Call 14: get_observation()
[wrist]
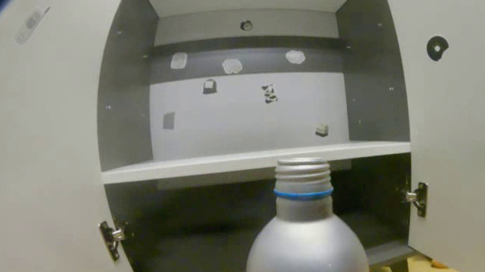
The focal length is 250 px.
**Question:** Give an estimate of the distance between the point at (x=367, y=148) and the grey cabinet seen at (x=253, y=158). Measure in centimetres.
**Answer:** 15.3 cm

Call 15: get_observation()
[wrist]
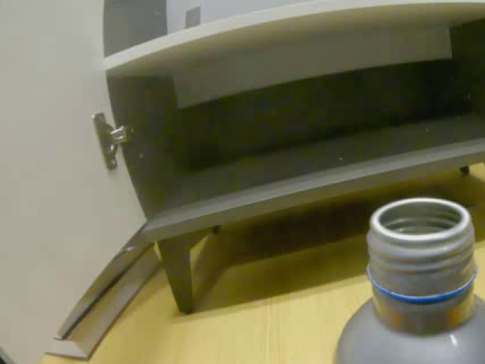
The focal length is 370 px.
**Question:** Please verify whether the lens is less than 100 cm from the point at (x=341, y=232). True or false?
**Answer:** True

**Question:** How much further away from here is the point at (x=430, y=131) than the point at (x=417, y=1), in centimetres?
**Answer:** 12.9 cm

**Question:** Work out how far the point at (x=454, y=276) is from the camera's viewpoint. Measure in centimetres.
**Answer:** 7.1 cm

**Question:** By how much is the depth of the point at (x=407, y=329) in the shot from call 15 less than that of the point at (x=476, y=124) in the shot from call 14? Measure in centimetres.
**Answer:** 9.5 cm

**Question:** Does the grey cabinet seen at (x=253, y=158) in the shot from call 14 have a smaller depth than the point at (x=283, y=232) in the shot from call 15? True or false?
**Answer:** True

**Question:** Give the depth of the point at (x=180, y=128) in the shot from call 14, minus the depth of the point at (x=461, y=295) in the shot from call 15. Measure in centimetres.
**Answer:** 49.7 cm

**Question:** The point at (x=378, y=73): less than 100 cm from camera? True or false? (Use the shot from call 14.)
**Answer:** True

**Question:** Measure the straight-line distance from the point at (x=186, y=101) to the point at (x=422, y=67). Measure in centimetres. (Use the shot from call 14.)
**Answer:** 48.7 cm

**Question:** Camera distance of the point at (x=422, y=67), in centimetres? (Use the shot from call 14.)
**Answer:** 26.2 cm

